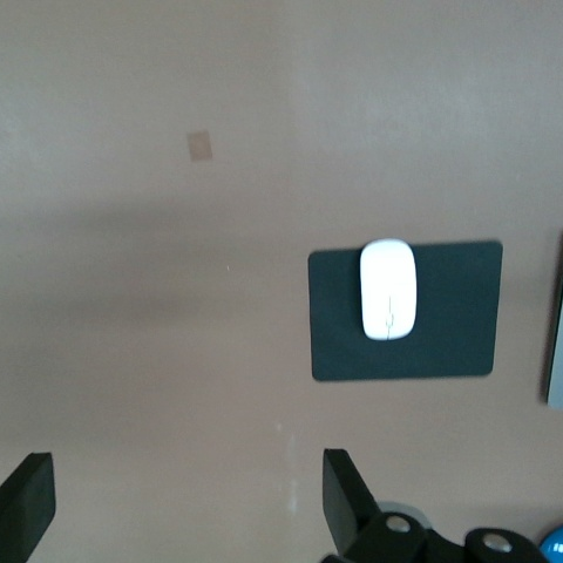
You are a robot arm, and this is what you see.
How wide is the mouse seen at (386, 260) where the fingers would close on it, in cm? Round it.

6 centimetres.

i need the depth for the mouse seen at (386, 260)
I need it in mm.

485 millimetres.

